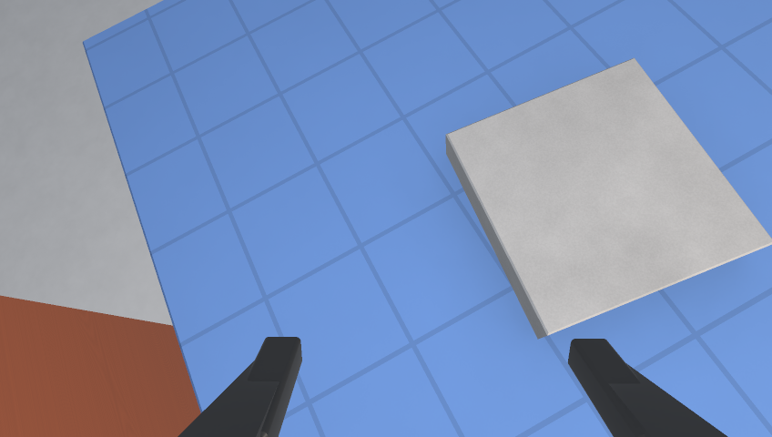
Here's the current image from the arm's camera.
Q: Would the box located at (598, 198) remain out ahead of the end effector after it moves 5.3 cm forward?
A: yes
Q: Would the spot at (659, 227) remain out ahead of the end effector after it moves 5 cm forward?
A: yes
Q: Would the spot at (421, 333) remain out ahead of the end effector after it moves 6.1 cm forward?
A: yes
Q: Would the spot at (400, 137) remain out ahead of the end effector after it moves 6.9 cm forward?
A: yes
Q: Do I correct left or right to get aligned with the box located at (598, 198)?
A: Right!
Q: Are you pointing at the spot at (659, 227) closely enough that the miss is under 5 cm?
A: no
